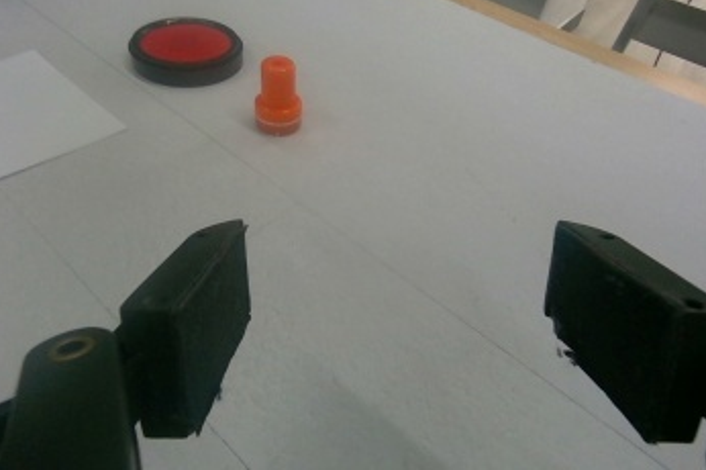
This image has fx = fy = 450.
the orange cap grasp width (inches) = 0.8
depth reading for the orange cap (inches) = 9.3
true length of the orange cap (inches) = 1.6
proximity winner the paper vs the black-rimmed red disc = paper
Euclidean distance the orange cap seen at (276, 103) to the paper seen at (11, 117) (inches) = 5.5
